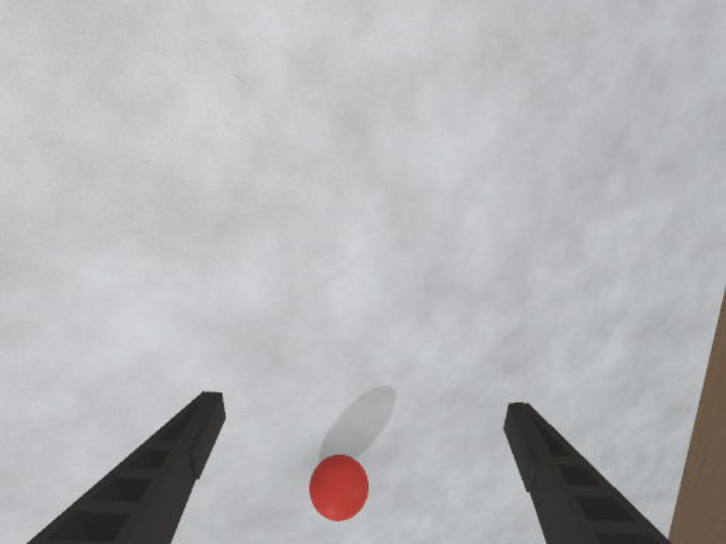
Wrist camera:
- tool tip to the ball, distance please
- ~15.7 cm
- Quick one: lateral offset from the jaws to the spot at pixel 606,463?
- 24.6 cm to the right
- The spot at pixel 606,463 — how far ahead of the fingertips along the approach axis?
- ~21.6 cm
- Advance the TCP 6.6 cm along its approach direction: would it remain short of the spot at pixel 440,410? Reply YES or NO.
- YES
